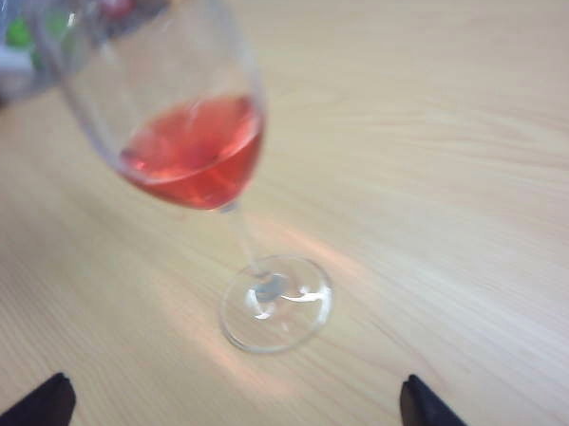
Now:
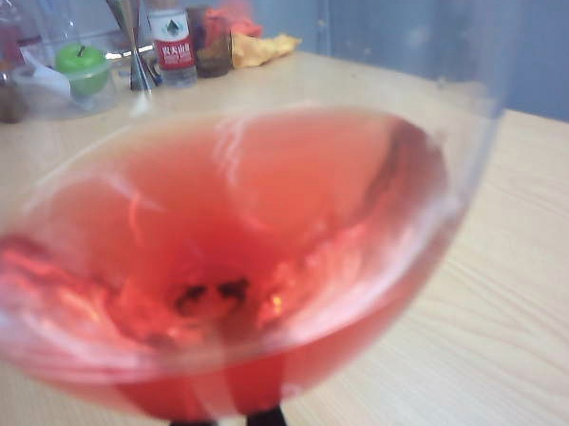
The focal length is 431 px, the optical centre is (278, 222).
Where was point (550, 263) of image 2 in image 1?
[443, 71]
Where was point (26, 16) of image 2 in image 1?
out of view
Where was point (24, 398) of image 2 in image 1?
[98, 259]
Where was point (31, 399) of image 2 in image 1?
[103, 258]
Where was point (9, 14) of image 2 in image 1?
out of view
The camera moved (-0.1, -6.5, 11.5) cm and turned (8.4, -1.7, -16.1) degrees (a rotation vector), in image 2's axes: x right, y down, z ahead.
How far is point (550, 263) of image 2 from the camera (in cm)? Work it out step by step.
Same point in image 1: (443, 71)
Lens distortion: small
Without the rotation = (443, 71) rotated by (-8.4, 1.7, 16.1) degrees = (478, 188)
Parallax in y = 188 - 263 = -75 px
Pixels from centre = 188 - 222 = -34 px
Depth = (focal length * move down - pixels from centre * move ahead) / parallax = (431 * (-6.5) - (-34) * 11.5) / (-75) = (-2801.5 - (-391)) / (-75) = -2410.5 / (-75) = 32.1 cm
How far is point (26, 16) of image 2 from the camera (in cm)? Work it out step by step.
Same point in image 1: out of view, so can't triangulate
Depth by eye: about 90.1 cm
